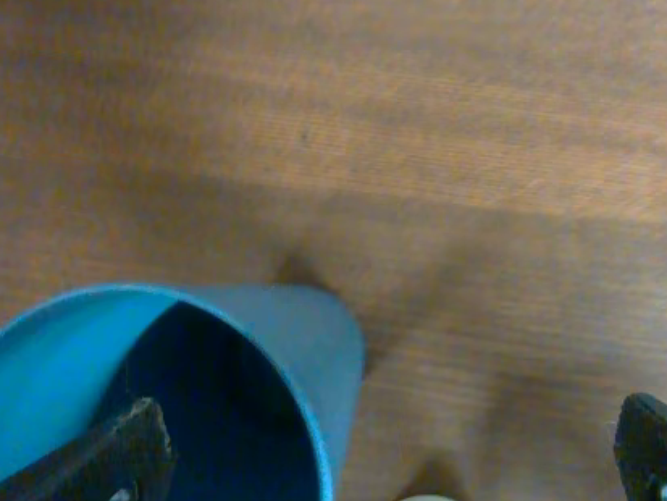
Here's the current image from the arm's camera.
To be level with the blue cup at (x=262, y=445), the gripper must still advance 10.7 cm.
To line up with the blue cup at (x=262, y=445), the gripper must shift left.
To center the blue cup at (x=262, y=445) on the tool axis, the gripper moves 6.4 cm to the left and 12.3 cm down.
